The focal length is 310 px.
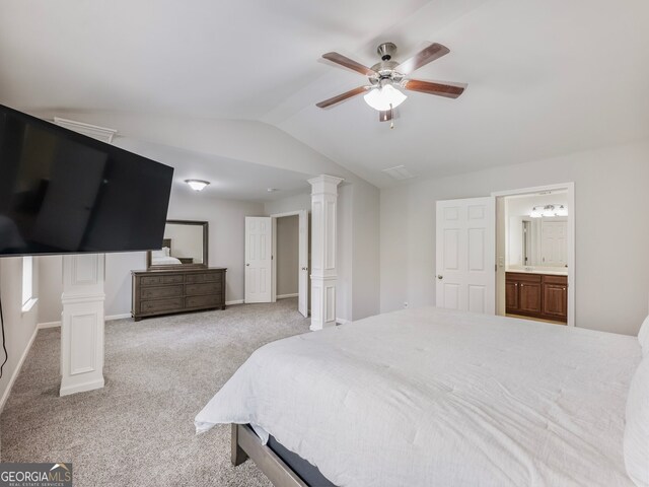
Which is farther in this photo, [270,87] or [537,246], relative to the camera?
[537,246]

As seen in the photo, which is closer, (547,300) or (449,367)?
(449,367)

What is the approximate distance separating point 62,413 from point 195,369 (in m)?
1.02

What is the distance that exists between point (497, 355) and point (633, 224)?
2.63 metres

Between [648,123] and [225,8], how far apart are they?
3.57 meters

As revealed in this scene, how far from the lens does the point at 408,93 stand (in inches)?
117

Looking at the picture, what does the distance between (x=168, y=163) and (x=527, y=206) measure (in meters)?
5.95

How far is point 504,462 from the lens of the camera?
86 centimetres

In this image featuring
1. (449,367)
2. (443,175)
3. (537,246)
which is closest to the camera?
(449,367)

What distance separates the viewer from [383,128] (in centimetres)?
360

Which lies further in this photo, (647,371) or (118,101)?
(118,101)

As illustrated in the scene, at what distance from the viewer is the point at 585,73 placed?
2.41 metres

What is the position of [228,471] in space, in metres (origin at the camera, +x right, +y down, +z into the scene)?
(-0.53, 1.25, 1.73)

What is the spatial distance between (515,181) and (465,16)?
7.59 feet

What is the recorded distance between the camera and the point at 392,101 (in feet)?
7.17

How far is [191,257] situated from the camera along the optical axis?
6.17 meters

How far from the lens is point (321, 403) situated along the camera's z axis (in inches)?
49.1

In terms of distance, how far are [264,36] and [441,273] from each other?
354 centimetres

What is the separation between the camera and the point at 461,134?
3438 millimetres

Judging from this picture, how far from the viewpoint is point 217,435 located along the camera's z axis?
2.05 m

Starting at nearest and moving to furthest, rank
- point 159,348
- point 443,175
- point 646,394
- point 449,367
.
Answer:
point 646,394, point 449,367, point 159,348, point 443,175

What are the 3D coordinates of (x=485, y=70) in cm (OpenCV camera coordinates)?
(130, -140, 253)

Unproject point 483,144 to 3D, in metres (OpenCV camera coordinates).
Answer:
(1.79, -1.12, 3.54)
